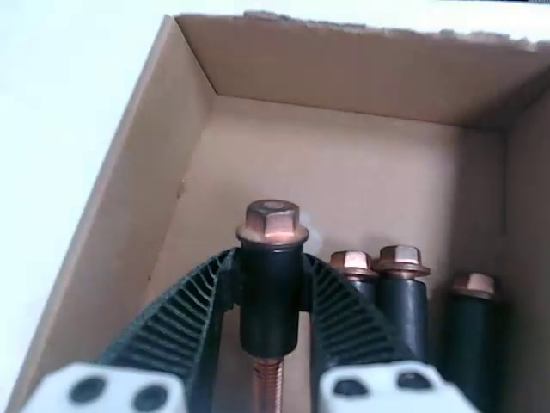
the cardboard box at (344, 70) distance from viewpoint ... 16.2 cm
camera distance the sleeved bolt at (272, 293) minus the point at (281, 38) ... -3.6 cm
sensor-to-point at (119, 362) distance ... 8.3 cm
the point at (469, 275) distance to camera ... 13.9 cm
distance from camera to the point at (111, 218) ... 14.6 cm
